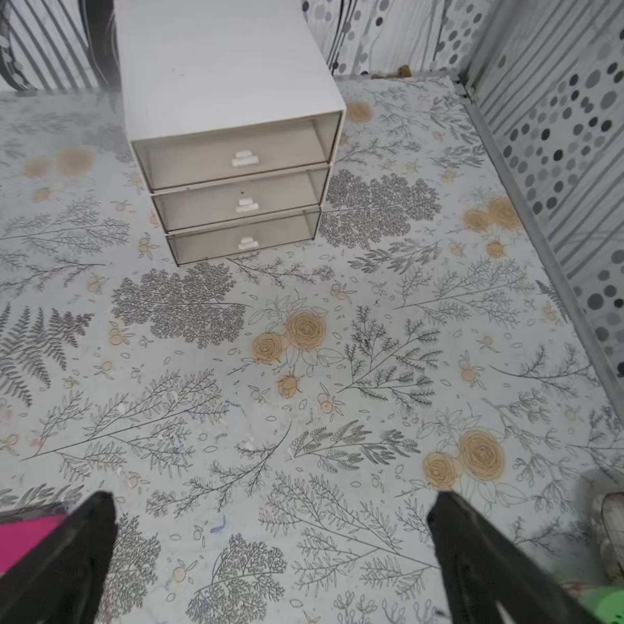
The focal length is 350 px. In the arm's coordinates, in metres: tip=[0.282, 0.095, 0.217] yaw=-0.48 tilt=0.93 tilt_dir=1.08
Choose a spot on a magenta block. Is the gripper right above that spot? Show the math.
Magenta block: at (12, 542)
Where the gripper would land: (270, 504)
Offset right in the image: about -0.187 m
Offset up in the image: about -0.025 m
Image right, in the arm's axes = (cos(yaw), sin(yaw)) = (cos(-0.48), sin(-0.48)) = (0.887, -0.462)
Image up, in the arm's axes = (-sin(yaw), cos(yaw)) = (0.462, 0.887)
Move = offset right * image right + offset up * image up = -0.187 * (0.887, -0.462) + (-0.025) * (0.462, 0.887) = (-0.177, 0.064) m
Goal = tip + move = (0.282, 0.095) + (-0.177, 0.064) = (0.105, 0.159) m
Distance to move = sqrt((-0.177)^2 + 0.064^2) = 0.188 m
Lined up (within 0.02 m)? 0.188 >= 0.02, so no
